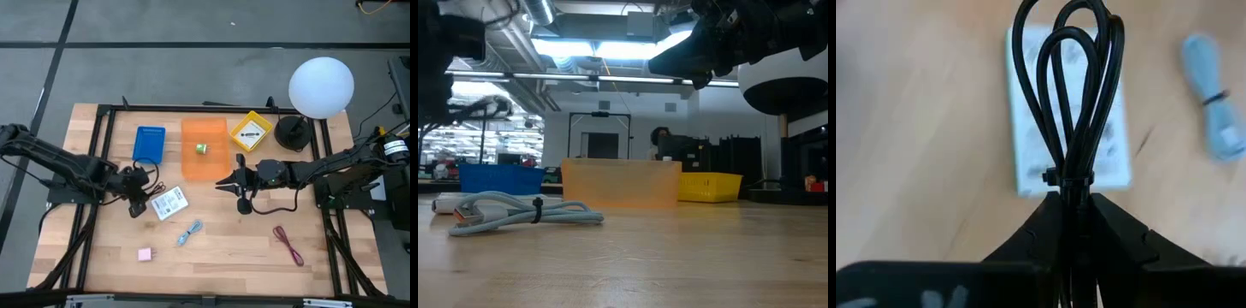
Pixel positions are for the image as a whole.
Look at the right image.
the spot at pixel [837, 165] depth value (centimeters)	17
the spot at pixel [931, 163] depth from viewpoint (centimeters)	19
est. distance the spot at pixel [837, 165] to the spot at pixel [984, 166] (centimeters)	9
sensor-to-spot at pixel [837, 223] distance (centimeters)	17
